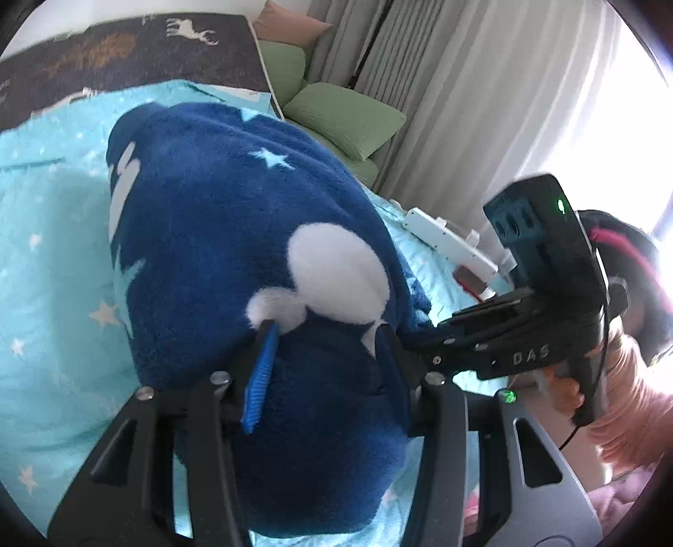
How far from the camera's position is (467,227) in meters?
0.996

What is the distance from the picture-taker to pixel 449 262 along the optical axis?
0.475 m

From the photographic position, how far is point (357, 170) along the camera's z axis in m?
0.902

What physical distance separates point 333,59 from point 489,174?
989 millimetres

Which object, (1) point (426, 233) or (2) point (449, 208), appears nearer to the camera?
(1) point (426, 233)

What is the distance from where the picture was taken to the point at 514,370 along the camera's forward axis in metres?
0.099

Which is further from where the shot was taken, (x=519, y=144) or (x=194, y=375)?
(x=519, y=144)

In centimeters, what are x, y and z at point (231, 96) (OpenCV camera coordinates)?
(-33.9, -61.2, 74.0)

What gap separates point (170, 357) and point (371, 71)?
4.334ft

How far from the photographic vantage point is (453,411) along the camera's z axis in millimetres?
59

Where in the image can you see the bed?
(46, 269)

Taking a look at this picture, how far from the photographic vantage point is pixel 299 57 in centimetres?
103.4

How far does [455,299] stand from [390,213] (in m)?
0.265

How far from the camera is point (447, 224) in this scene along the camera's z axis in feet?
1.742

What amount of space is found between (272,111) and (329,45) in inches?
26.66

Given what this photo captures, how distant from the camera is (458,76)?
73.7 centimetres

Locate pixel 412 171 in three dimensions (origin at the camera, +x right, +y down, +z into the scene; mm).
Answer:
(387, -429, 1066)

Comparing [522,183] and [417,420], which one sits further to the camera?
[522,183]

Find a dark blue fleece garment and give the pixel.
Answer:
[219,236]
